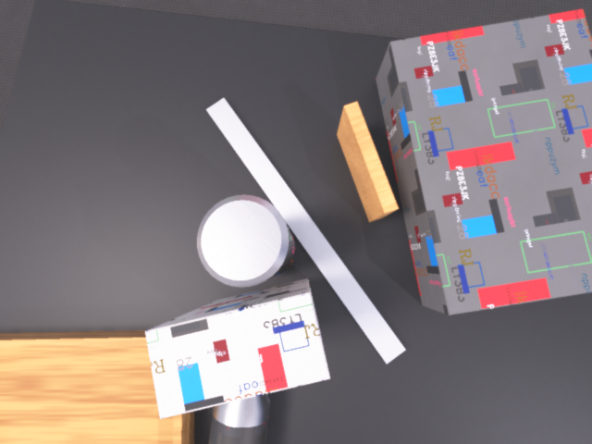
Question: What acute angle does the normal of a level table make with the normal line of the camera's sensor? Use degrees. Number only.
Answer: 7

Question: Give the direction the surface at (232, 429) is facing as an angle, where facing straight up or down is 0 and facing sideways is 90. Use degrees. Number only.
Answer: 5

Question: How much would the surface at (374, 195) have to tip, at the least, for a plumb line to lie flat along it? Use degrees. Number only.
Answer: 1

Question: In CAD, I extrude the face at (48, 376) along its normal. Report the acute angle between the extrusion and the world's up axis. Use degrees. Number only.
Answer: 0

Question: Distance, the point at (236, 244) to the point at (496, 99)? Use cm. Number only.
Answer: 24

